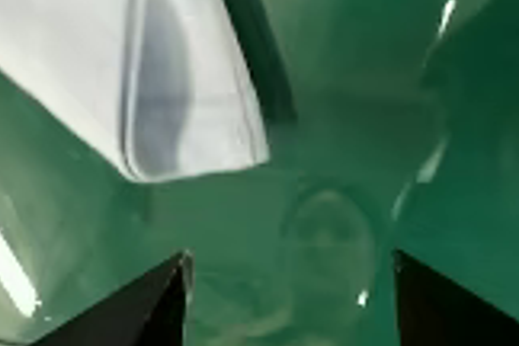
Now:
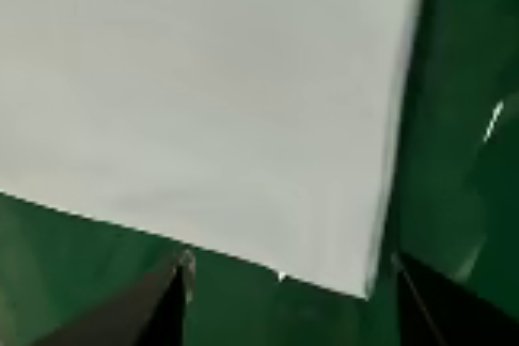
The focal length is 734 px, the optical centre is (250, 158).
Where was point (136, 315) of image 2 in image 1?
on the gripper
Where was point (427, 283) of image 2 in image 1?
on the gripper
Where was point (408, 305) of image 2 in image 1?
on the gripper
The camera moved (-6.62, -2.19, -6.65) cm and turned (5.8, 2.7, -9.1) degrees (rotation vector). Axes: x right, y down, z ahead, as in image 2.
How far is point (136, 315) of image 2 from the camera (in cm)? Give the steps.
In image 1: it moves with the camera, so can't triangulate
Depth ≈ 13.2 cm
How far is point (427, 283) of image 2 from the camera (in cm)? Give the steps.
In image 1: it moves with the camera, so can't triangulate
Depth ≈ 14.4 cm
